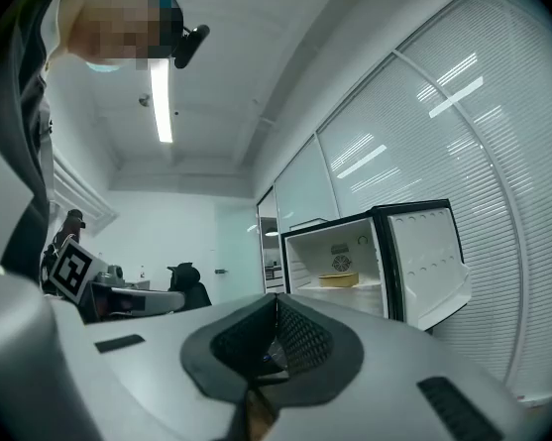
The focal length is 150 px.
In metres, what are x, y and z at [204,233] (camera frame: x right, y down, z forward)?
(-1.342, 0.237, 2.656)

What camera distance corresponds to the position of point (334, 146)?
1.263m

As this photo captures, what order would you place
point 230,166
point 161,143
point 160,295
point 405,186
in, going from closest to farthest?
point 160,295 < point 405,186 < point 161,143 < point 230,166

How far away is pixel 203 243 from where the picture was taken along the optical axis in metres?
2.590

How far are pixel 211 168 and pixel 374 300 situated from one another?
11.619ft

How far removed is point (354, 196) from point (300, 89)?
1.807m

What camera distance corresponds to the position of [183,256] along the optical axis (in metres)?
2.374

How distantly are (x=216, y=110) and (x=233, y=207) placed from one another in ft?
6.031

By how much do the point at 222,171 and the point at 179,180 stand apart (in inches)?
37.05

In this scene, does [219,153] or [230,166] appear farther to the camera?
[230,166]

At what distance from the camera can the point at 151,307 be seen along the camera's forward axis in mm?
131

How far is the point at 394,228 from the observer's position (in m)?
0.400

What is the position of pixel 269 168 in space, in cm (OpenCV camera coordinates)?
(-12.7, -92.8, 261.3)

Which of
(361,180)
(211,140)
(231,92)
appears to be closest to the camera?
(361,180)

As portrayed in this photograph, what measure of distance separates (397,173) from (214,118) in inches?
108.74

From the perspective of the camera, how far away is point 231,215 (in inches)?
117.52

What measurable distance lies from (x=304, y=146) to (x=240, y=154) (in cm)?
176.2

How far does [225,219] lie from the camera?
2907mm

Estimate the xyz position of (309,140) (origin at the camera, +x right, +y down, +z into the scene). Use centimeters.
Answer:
(38.4, -92.9, 158.7)

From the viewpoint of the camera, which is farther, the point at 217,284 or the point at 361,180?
the point at 217,284

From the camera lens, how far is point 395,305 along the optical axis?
1.136ft

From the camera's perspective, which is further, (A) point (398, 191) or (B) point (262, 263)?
(B) point (262, 263)

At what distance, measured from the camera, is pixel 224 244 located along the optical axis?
2.736 meters
